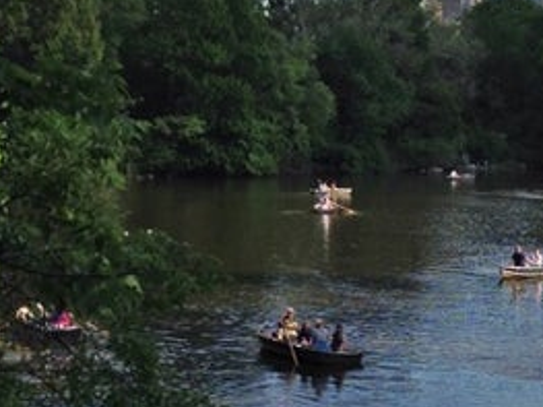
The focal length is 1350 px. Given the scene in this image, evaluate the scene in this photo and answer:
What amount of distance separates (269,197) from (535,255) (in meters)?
29.4

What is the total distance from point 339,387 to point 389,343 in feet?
15.3

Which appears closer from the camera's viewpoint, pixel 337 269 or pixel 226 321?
pixel 226 321

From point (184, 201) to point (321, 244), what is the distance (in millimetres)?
18185

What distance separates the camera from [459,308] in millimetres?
38196

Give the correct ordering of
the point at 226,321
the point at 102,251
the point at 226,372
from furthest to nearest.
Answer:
1. the point at 226,321
2. the point at 226,372
3. the point at 102,251

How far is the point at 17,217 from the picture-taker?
7.10 m

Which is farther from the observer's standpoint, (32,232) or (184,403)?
(184,403)

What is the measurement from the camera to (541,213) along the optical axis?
221ft

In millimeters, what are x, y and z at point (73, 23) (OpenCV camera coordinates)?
(-9927, -9080, 70108)

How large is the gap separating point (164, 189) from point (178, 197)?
229 inches

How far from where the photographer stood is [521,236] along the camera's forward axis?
56789 mm

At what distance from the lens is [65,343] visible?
7.44m

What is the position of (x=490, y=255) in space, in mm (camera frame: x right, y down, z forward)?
(8162, 1936, 50097)

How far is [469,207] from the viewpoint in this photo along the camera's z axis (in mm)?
70263

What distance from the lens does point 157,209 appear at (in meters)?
63.3

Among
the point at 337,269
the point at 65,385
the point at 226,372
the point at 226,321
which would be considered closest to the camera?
the point at 65,385

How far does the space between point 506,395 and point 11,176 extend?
2164 cm

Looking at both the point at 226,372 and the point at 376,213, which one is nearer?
the point at 226,372

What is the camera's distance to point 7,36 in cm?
6942

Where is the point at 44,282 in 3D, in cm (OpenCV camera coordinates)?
(-103, 36, 635)

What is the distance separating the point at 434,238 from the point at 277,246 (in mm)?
7824

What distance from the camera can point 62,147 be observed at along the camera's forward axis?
304 inches
